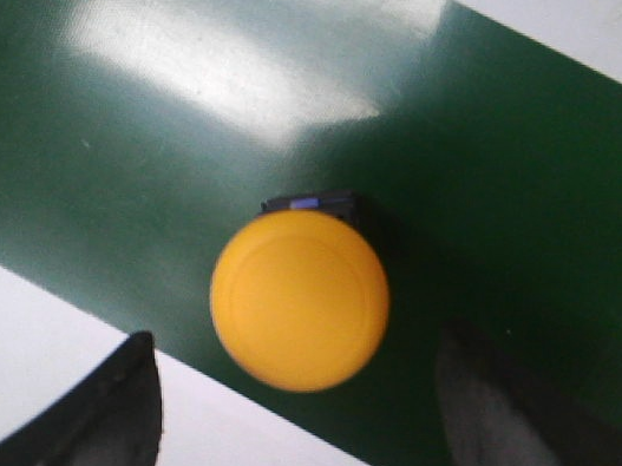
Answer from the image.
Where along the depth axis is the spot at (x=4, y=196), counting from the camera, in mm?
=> about 200 millimetres
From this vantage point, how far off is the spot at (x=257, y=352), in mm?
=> about 115 millimetres
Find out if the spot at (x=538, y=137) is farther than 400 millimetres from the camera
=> no
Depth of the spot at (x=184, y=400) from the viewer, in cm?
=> about 28.1 centimetres
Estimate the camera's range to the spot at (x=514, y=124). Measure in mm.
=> about 185 millimetres
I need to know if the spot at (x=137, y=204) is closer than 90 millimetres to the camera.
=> no
